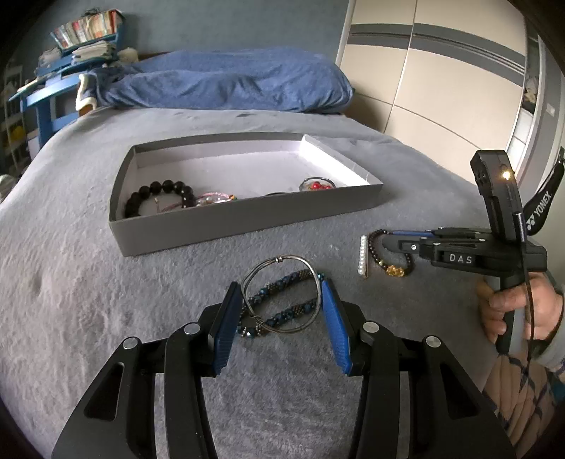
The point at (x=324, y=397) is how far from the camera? Somewhere near 3.6 inches.
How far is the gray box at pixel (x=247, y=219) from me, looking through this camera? It's roughly 7.0 inches from the lens.
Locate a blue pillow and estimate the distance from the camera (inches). (x=230, y=84), 31.7 inches
